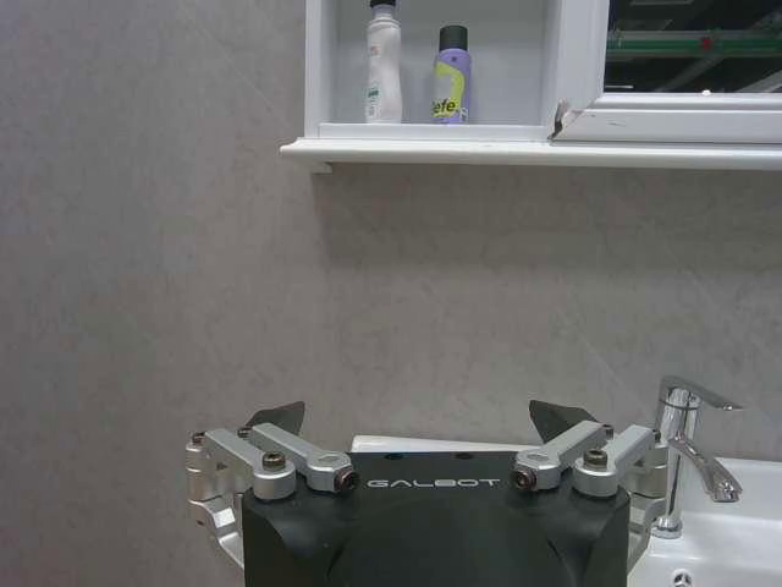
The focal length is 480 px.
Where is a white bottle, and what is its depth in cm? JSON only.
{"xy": [383, 61], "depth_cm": 54.3}
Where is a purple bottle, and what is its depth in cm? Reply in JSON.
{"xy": [451, 76], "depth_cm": 54.5}
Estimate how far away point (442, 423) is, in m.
0.658
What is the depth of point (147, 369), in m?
0.693
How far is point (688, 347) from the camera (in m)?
0.614
